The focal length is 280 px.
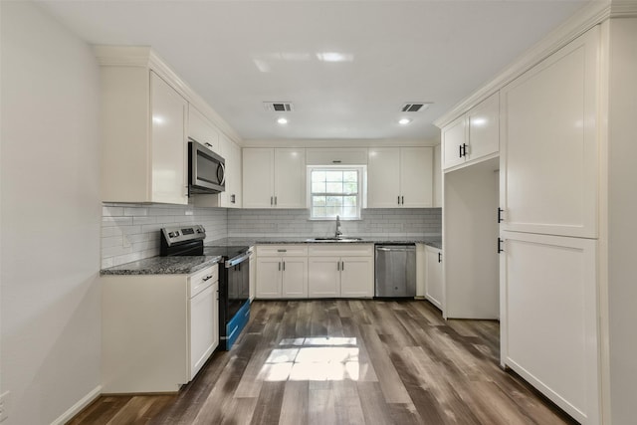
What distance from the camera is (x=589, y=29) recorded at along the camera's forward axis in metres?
1.55

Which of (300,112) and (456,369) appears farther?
(300,112)

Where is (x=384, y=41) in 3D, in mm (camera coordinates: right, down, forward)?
(425, -1099, 1808)

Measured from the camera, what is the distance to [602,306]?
1.49 meters

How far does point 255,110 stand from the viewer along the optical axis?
3.03 m

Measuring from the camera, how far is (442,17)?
62.7 inches

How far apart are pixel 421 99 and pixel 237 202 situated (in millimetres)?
2722

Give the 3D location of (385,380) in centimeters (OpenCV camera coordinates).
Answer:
(51, 127, 212)

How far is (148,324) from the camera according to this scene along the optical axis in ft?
6.40

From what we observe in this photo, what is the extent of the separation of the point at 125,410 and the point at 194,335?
55 cm

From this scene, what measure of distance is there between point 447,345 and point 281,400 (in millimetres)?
1694

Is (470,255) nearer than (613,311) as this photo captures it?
No

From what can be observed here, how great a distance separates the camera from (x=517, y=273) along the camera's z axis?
212cm

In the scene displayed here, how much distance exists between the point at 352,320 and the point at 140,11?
3291mm

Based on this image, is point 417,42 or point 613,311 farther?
point 417,42

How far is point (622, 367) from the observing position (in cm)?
146

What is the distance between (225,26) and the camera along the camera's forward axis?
5.48ft

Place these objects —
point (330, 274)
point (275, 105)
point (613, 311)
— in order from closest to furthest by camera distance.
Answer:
1. point (613, 311)
2. point (275, 105)
3. point (330, 274)

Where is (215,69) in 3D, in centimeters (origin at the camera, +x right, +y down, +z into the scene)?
(-79, -110, 216)

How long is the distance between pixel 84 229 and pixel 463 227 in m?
3.52

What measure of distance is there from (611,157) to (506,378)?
1.70 metres

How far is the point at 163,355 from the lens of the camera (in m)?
1.96

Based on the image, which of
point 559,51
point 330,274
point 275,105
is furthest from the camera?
point 330,274
